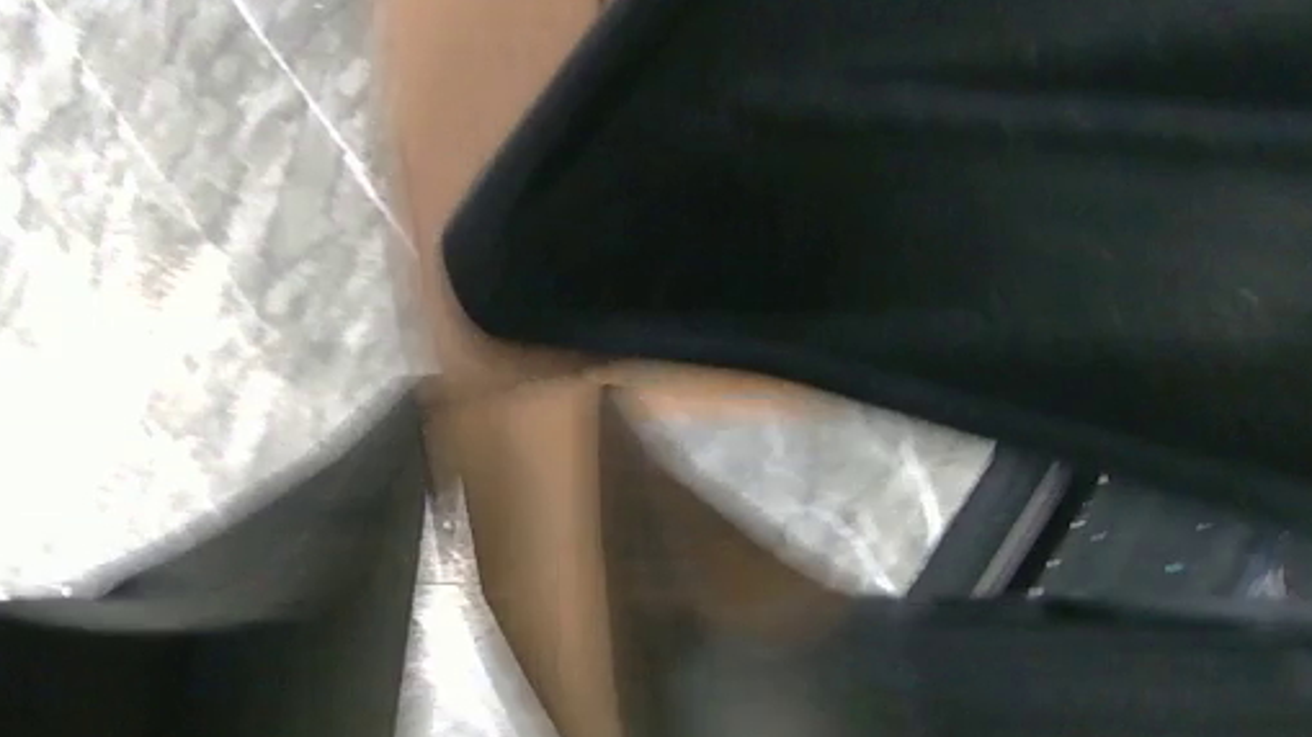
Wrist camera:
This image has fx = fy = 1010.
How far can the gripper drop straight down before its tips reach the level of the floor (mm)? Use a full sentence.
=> To bring its tips level with the floor, the hand must descend 110 mm.
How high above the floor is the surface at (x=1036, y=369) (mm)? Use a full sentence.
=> The surface at (x=1036, y=369) is 195 mm above the floor.
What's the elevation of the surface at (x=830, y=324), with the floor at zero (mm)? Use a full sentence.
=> Relative to the floor, the height of the surface at (x=830, y=324) is 187 mm.
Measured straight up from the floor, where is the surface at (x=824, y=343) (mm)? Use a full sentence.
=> Relative to the floor, the height of the surface at (x=824, y=343) is 186 mm.
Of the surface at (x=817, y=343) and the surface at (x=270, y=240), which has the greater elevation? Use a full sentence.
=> The one that's higher is the surface at (x=817, y=343).
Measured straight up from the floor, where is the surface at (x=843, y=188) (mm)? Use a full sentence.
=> The surface at (x=843, y=188) is 189 mm above the floor.
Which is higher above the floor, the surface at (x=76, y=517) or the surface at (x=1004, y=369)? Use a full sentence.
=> Of the surface at (x=76, y=517) and the surface at (x=1004, y=369), the surface at (x=1004, y=369) is higher.
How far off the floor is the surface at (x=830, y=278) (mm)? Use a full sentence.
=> Measured up from the floor, the surface at (x=830, y=278) is at 188 mm.
